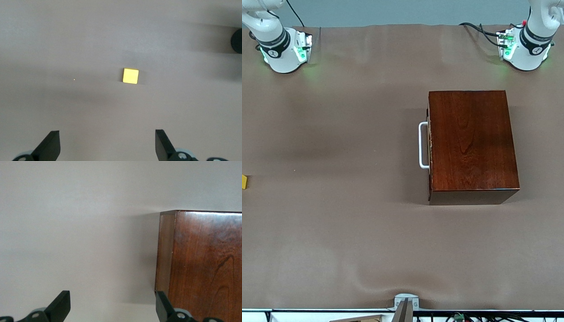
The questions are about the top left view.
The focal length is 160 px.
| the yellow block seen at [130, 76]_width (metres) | 0.054 |
